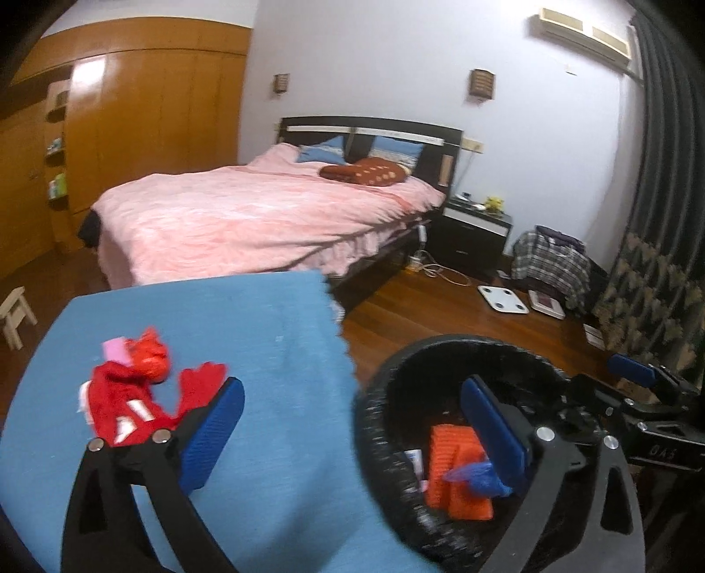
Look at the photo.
Checking the point at x=213, y=91 against the point at x=522, y=272, the farther from the camera turns out to be the point at x=213, y=91.
The depth of the point at x=526, y=149 is one hundred forty-six centimetres.
The point at x=431, y=265 is at a depth of one hundred eighty-six centimetres.
Measured from the camera, the point at x=286, y=150 is two hundred twenty centimetres away.
Of the point at x=351, y=115 and the point at x=250, y=156, the one sitting further away is the point at x=250, y=156.
